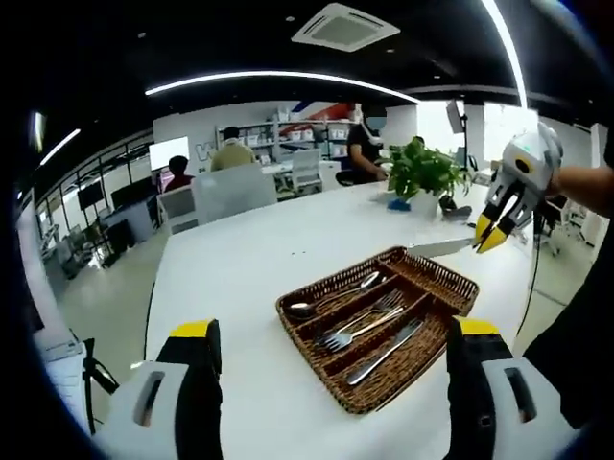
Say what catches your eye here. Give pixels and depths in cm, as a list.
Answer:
- wicker tray [312,356]: 25.1 cm
- knife [389,351]: 28.7 cm
- white table [230,278]: 51.0 cm
- potted plant [422,172]: 70.0 cm
- spoon [302,310]: 37.4 cm

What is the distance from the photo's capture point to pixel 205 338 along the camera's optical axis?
0.08 meters

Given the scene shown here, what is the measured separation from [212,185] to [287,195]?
205.3cm

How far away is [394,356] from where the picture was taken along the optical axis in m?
0.28

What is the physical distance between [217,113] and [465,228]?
17.413ft

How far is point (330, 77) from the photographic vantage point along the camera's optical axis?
323.1cm

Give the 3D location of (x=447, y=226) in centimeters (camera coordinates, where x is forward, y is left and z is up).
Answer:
(71.7, -49.6, 3.9)

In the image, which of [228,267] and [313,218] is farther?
[313,218]

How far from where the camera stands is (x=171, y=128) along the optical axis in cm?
325.3

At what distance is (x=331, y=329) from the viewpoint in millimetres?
345

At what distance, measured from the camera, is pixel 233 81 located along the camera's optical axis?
10.174ft

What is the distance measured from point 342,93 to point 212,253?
19.471ft

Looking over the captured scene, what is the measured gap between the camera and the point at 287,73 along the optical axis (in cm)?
284.7

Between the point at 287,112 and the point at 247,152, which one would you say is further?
the point at 287,112

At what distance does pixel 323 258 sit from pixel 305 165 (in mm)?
2446

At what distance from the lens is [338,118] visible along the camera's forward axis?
5268mm

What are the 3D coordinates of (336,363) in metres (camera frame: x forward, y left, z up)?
(0.256, -0.016, -0.188)

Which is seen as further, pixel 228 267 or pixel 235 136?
pixel 235 136
